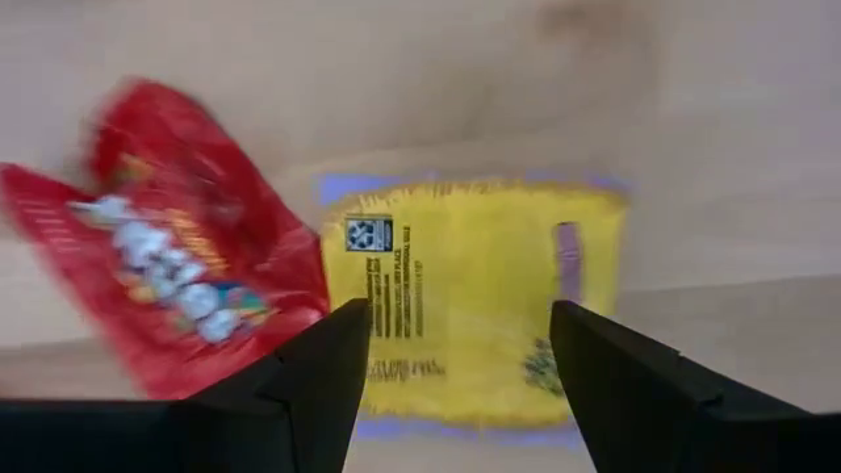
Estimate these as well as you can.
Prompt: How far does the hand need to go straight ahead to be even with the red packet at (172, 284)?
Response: 0.8 centimeters

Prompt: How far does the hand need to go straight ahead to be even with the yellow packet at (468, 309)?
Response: 1.0 centimeters

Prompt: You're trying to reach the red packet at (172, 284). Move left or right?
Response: left

